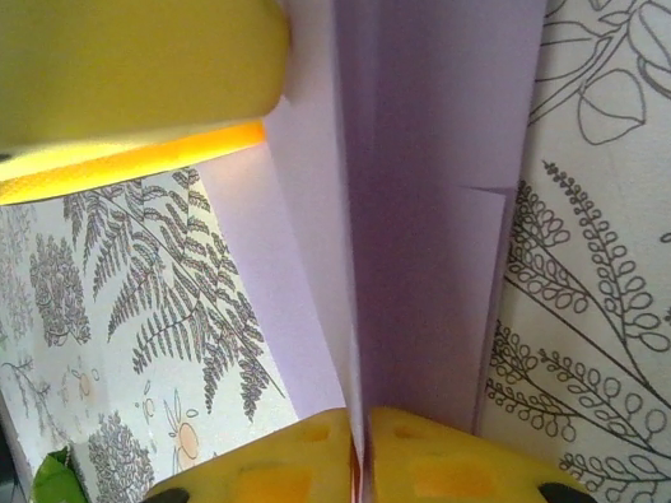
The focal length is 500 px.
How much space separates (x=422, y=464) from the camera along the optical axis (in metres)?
0.070

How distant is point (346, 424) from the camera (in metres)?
0.083

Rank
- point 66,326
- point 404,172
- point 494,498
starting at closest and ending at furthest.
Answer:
point 494,498 → point 404,172 → point 66,326

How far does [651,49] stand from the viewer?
0.199 feet

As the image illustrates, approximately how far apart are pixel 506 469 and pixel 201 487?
1.59 inches

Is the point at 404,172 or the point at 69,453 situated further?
the point at 69,453

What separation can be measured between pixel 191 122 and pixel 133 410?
14.6 cm

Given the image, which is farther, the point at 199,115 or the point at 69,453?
the point at 69,453

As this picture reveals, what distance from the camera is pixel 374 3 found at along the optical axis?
0.268 feet

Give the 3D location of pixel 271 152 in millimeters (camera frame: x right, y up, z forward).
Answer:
(-14, 22, 111)

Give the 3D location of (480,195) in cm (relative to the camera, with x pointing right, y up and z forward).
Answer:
(2.3, 0.9, 7.6)

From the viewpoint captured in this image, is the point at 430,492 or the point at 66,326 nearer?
the point at 430,492

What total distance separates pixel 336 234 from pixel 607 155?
50 mm

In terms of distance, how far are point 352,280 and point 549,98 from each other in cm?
4.7

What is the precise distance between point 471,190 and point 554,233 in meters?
0.014

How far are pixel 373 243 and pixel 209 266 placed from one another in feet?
0.201

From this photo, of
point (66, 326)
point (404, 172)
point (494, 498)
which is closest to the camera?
point (494, 498)

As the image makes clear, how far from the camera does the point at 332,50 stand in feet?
0.297

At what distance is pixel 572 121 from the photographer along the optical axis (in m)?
0.068

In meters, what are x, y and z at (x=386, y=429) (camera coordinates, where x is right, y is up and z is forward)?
(0.008, -0.028, 0.079)

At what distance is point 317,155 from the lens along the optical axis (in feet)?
0.325

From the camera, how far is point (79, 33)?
1.87 inches

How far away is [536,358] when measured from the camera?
0.244ft
